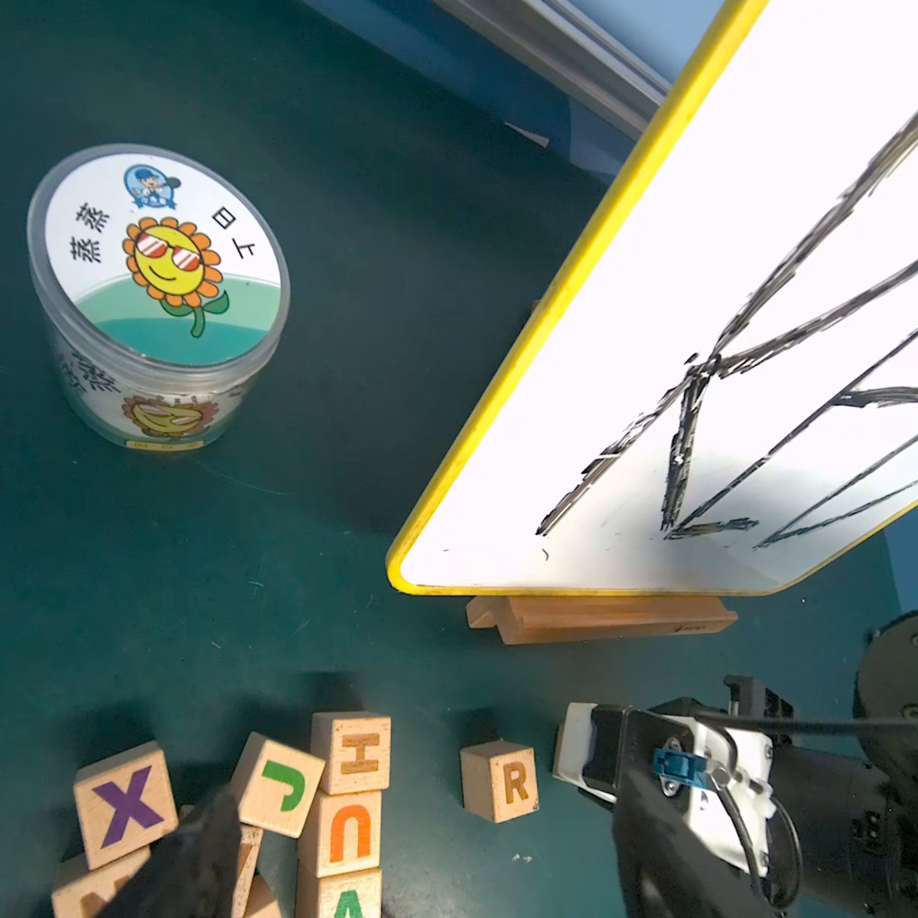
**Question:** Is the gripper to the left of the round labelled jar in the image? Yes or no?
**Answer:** no

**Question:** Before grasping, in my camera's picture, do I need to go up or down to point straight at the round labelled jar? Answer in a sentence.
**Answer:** To point straight at the round labelled jar, the robot's hand shifts in its camera picture up.

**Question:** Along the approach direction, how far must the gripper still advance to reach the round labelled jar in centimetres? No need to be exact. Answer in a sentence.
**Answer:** The approach depth from the fingertips to the round labelled jar is about 12 cm.

